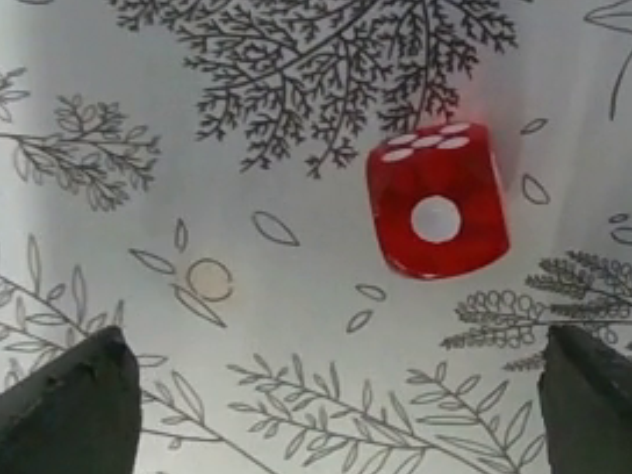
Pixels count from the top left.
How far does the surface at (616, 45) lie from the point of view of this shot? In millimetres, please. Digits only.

138

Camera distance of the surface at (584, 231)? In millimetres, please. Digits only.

149

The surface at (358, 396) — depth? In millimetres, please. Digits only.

165

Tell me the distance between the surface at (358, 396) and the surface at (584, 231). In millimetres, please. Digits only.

46

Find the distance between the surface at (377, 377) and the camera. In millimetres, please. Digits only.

163

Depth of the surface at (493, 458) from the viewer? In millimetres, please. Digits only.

165

